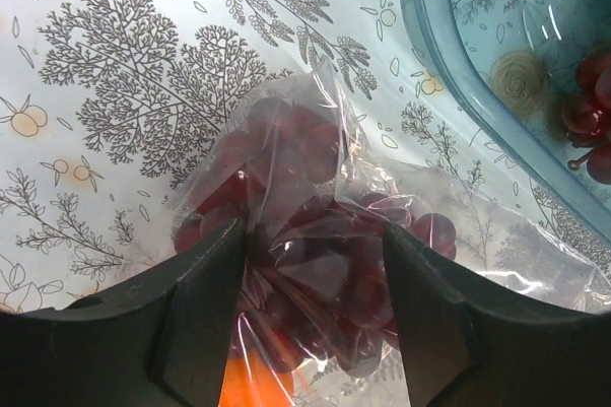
How far back from the lens is the orange fruit near <256, 395>? Measure in cm. Use a full sentence. The camera is separated from the orange fruit near <256, 395> by 16.9 cm.
Sideways move to line up with the orange fruit near <256, 395>, please. Measure in cm. Use a full sentence. With respect to the gripper tips, the lateral displacement of the orange fruit near <256, 395> is 2.4 cm left.
